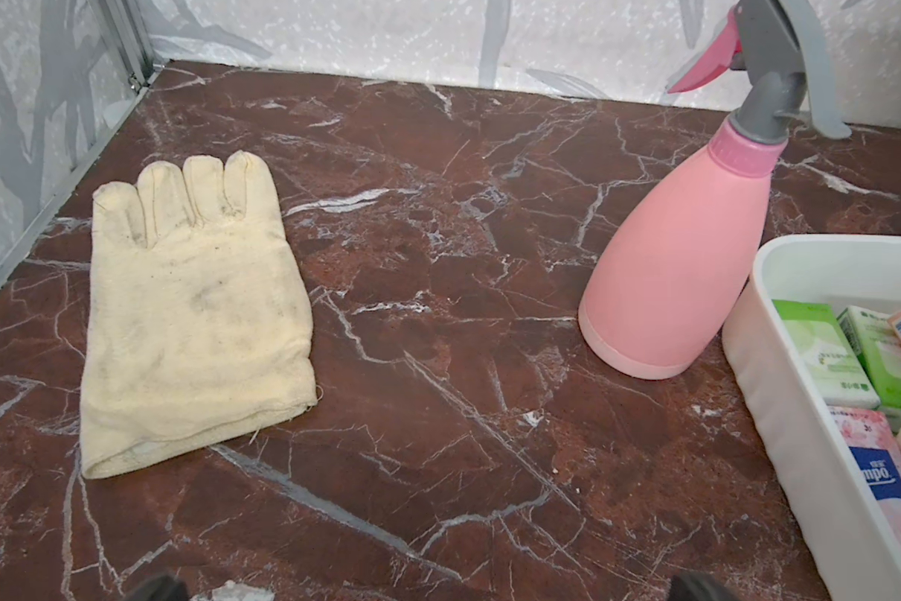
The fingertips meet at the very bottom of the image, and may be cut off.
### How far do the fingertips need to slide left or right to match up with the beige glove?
15.0 cm to the left

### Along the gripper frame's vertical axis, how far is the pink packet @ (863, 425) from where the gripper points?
9.3 cm down

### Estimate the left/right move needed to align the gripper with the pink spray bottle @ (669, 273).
13.3 cm to the right

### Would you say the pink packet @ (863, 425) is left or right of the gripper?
right

